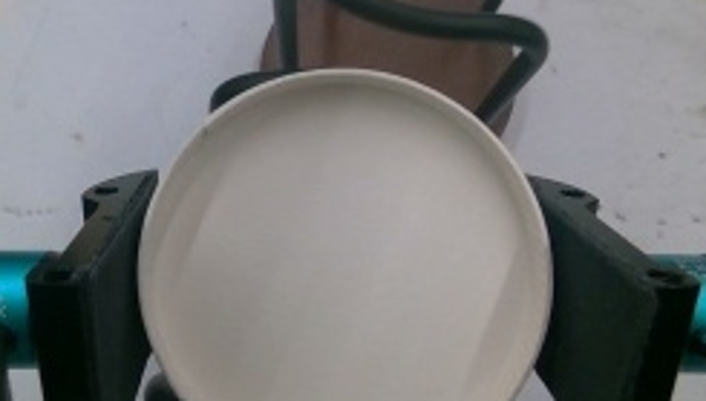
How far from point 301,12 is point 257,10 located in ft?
0.080

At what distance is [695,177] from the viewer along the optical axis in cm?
27.7

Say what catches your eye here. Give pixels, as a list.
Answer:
- white paper cup (344, 278)

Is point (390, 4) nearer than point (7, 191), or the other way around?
point (390, 4)

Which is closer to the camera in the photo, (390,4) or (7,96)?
(390,4)

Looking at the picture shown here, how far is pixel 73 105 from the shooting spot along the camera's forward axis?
269mm

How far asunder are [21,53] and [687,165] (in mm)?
295

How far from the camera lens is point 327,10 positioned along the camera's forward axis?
27.3 cm

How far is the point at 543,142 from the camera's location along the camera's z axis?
276mm

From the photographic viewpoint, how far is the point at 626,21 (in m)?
0.292

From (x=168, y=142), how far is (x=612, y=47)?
0.651 ft

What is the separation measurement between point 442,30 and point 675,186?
0.571 ft

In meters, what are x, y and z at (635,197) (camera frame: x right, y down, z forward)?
(0.115, -0.001, 0.273)

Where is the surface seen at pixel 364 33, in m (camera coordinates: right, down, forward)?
(0.004, -0.072, 0.272)

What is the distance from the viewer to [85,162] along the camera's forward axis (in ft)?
0.866

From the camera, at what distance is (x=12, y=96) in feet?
0.881

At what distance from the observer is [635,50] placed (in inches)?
11.36
